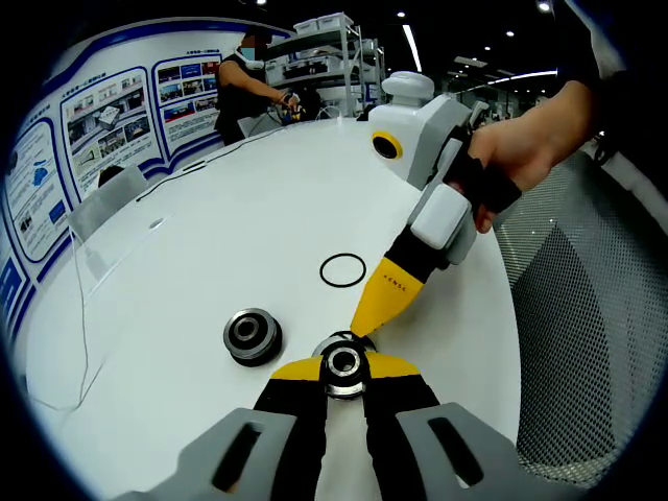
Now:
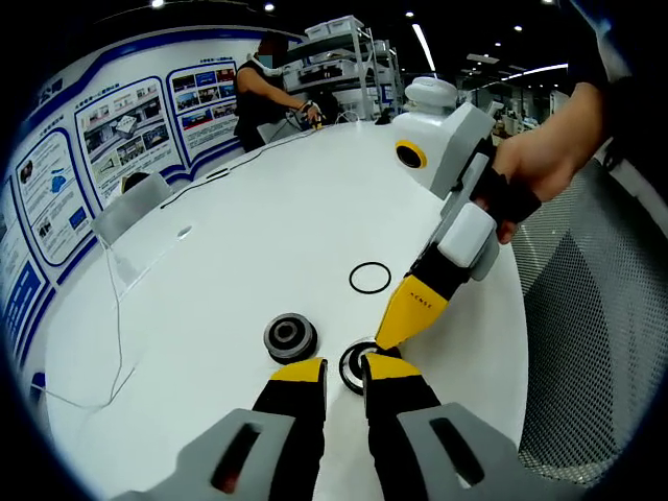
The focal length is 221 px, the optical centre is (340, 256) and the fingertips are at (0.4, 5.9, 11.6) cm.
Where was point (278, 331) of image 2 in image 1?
[238, 328]
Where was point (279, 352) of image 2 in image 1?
[240, 352]
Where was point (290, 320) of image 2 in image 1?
[251, 316]
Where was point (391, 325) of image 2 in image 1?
[365, 312]
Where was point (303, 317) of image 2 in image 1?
[266, 313]
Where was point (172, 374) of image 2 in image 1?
[137, 374]
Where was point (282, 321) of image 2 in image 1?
[243, 318]
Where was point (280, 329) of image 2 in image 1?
[240, 326]
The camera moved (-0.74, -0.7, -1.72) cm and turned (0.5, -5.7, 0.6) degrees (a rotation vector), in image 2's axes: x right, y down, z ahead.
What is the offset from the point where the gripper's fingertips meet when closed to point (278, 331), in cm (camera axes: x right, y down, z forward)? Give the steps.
In image 1: (238, 328)
Lens distortion: too large to triangulate
Depth by eye: about 16.7 cm
Right of the camera: about -5.1 cm
Down from the camera: about 6.1 cm
Offset = (right, down, depth) - fingertips = (-5.1, 6.1, 16.7) - (0.4, 5.9, 11.6) = (-5.5, 0.2, 5.1) cm
Between the fingers? no
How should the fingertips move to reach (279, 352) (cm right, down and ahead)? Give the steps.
In image 1: (240, 352)
Lens distortion: too large to triangulate
Depth by eye: about 15.5 cm
Right of the camera: about -4.8 cm
Down from the camera: about 7.5 cm
Offset = (right, down, depth) - fingertips = (-4.8, 7.5, 15.5) - (0.4, 5.9, 11.6) = (-5.2, 1.6, 3.9) cm
Between the fingers? no
